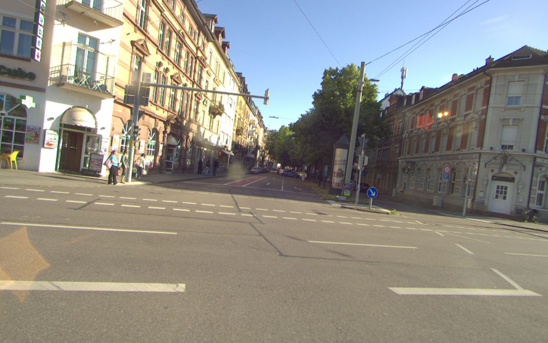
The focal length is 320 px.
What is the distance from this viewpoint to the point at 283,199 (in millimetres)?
17794

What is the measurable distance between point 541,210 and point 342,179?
14.8 m

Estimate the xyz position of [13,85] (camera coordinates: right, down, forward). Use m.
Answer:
(-12.35, -3.93, 15.19)

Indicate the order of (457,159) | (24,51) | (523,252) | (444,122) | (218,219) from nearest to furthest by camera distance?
(218,219), (523,252), (24,51), (457,159), (444,122)

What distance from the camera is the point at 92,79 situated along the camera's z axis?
53.0 ft

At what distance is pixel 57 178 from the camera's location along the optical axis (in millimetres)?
13803

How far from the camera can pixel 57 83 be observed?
15678mm

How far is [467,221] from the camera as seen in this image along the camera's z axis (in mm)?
18775

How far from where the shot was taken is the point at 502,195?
24.9 meters

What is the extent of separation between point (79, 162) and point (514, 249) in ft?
69.7

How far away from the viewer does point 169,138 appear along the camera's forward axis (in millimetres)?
27380

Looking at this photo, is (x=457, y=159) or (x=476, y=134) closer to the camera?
(x=476, y=134)

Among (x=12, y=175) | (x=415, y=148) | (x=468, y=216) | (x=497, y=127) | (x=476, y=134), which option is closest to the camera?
(x=12, y=175)

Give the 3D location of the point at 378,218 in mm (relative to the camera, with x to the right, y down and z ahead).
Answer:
(4611, 2004, 14113)

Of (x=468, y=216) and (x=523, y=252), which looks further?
(x=468, y=216)

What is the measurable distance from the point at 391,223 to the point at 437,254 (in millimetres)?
5235

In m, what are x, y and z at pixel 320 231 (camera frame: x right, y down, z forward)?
(1.25, 1.57, 8.71)

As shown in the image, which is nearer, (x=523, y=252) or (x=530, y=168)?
(x=523, y=252)

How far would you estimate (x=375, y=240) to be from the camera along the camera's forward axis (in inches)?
331

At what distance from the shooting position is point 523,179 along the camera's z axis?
2397 centimetres

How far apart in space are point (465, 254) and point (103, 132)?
1762 centimetres

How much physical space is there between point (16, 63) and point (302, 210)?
15.1 metres

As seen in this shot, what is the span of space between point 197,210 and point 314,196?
48.3 ft
